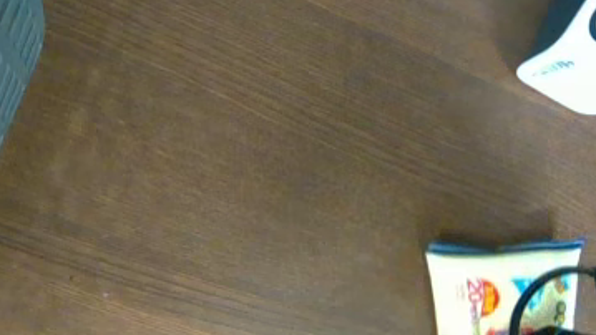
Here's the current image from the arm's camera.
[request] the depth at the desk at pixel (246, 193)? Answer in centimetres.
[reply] 43.4
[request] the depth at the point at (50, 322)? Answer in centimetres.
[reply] 38.5
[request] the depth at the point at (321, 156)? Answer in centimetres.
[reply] 45.3
